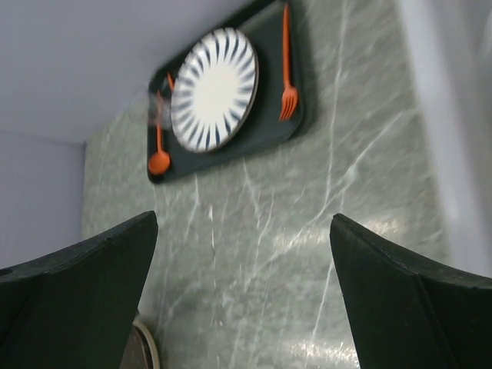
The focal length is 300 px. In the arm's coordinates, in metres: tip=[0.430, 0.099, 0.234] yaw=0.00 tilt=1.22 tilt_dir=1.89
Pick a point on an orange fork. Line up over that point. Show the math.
Orange fork: at (287, 96)
Spot straight below the gripper: (386, 236)
Offset right in the image ≈ -0.102 m
Offset up in the image ≈ 0.184 m
Image right, in the arm's axes = (cos(yaw), sin(yaw)) = (cos(0.00), sin(0.00)) = (1.000, 0.000)
Image up, in the arm's axes = (-sin(yaw), cos(yaw)) = (0.000, 1.000)
Move = offset right * image right + offset up * image up = -0.102 * (1.000, 0.000) + 0.184 * (0.000, 1.000) = (-0.102, 0.184) m
New position = tip + move = (0.430, 0.099) + (-0.102, 0.184) = (0.328, 0.283) m
Distance to move = sqrt((-0.102)^2 + 0.184^2) = 0.210 m
Already lined up (within 0.02 m)? 0.210 >= 0.02, so no
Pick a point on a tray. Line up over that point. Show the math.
Tray: at (269, 130)
Spot straight below the gripper: (386, 236)
Offset right in the image ≈ -0.140 m
Offset up in the image ≈ 0.149 m
Image right, in the arm's axes = (cos(yaw), sin(yaw)) = (cos(0.00), sin(0.00)) = (1.000, 0.000)
Image up, in the arm's axes = (-sin(yaw), cos(yaw)) = (0.000, 1.000)
Move = offset right * image right + offset up * image up = -0.140 * (1.000, 0.000) + 0.149 * (0.000, 1.000) = (-0.140, 0.149) m
New position = tip + move = (0.430, 0.099) + (-0.140, 0.149) = (0.290, 0.248) m
Distance to move = sqrt((-0.140)^2 + 0.149^2) = 0.204 m
Already lined up (within 0.02 m)? 0.204 >= 0.02, so no
